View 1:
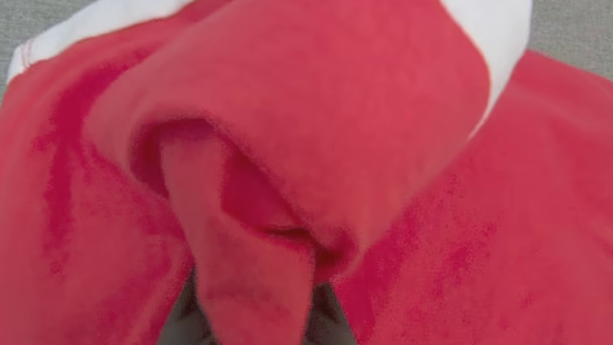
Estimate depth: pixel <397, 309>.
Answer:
About 192mm
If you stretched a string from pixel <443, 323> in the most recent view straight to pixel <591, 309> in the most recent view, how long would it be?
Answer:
About 65mm
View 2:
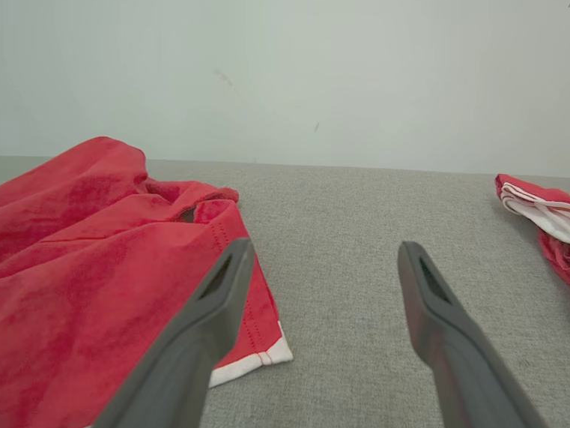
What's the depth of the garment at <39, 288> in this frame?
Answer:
About 209mm
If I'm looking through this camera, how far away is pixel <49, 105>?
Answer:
About 743mm
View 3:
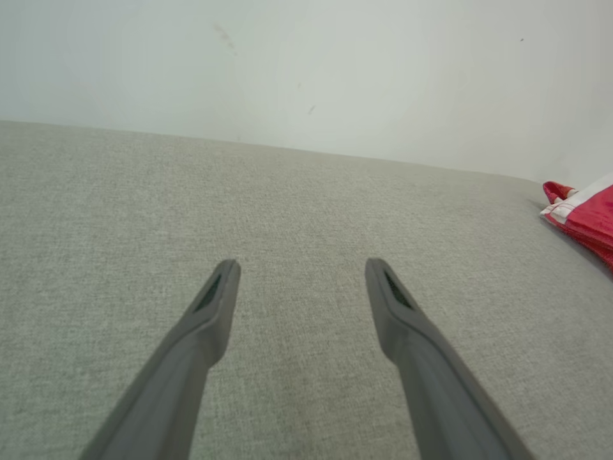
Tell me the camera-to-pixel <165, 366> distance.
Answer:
About 64mm
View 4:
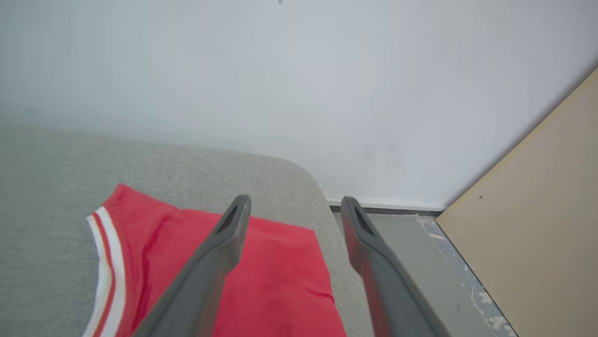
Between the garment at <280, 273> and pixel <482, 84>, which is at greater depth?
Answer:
Pixel <482, 84>
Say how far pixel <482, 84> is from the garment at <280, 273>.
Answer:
About 694mm
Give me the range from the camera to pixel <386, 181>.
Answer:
About 791mm
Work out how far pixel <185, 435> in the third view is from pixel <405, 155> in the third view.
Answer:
About 686mm
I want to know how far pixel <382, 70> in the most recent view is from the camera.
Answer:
About 502mm
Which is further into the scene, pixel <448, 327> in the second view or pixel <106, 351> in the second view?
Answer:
Pixel <106, 351> in the second view
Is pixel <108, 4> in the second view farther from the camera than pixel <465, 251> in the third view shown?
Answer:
Yes
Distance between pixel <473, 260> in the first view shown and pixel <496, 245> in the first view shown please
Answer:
About 12mm
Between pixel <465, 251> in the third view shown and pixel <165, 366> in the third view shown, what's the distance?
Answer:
About 251mm
